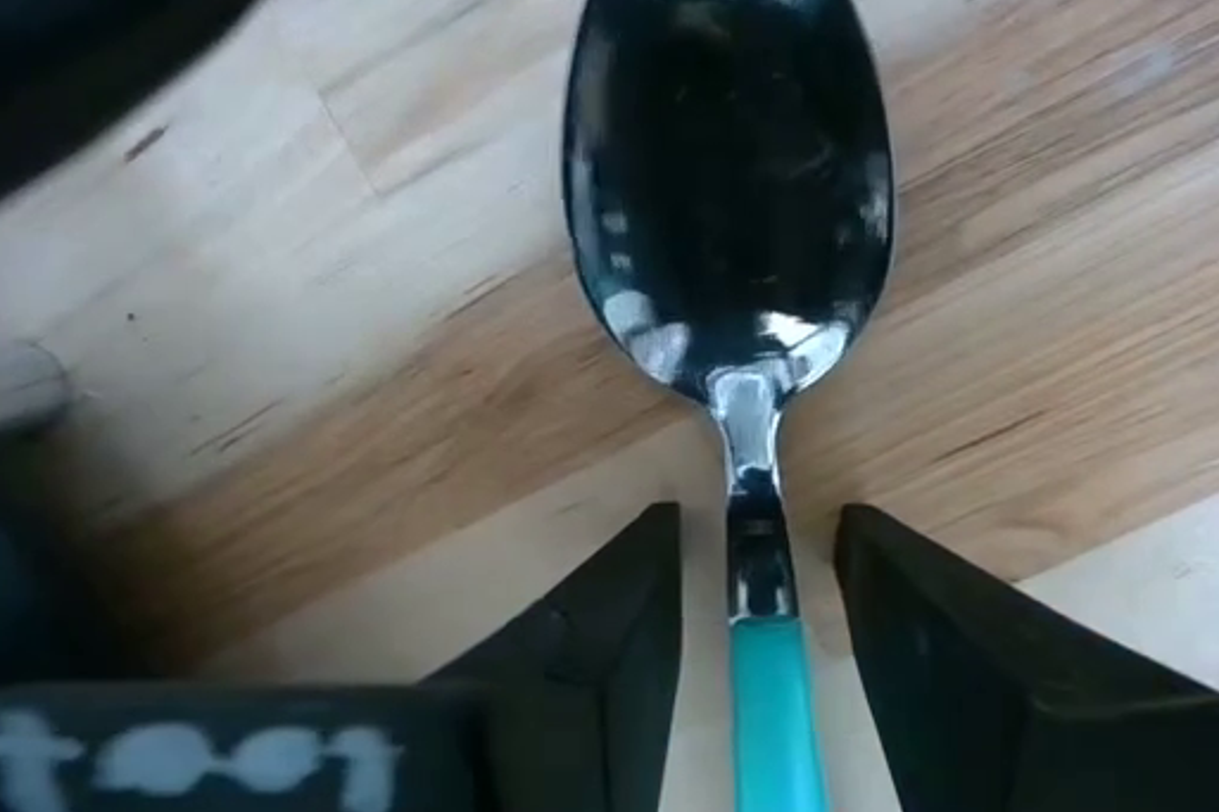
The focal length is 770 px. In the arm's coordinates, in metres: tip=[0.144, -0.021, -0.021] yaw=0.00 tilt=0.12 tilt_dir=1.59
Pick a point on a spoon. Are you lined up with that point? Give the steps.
Spoon: pixel (730, 205)
Where the gripper would land: (773, 539)
Offset right in the picture ≈ -0.007 m
Offset up in the picture ≈ 0.046 m
Picture right, in the arm's axes = (cos(yaw), sin(yaw)) = (cos(0.00), sin(0.00)) = (1.000, 0.000)
Picture up, in the arm's axes = (-sin(yaw), cos(yaw)) = (0.000, 1.000)
Move = offset right × picture right + offset up × picture up = -0.007 × (1.000, 0.000) + 0.046 × (0.000, 1.000) = (-0.007, 0.046) m
Goal = tip + move = (0.144, -0.021) + (-0.007, 0.046) = (0.137, 0.025) m
Length of the move = √((-0.007)² + 0.046²) = 0.047 m
Lined up (within 0.02 m)? 0.047 ≥ 0.02, so no
